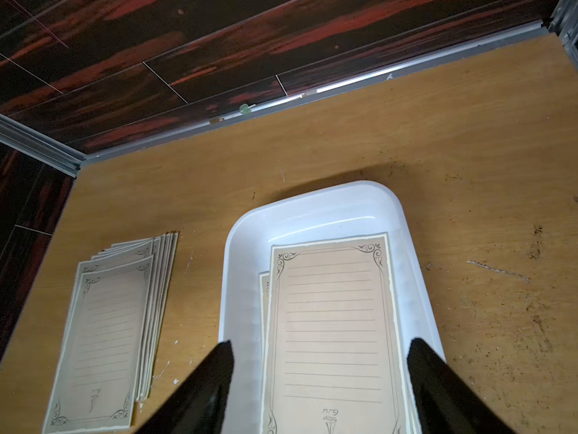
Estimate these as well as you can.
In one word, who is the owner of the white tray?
Unknown
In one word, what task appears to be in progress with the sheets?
Sorting
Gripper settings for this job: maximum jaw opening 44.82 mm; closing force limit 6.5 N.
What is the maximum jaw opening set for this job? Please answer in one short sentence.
The maximum jaw opening is set to 44.82 mm.
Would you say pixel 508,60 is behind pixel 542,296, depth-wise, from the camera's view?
Yes.
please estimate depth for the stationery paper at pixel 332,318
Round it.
Approximately 33 centimeters.
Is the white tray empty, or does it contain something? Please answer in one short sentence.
The white tray contains lined sheets with decorative corners.
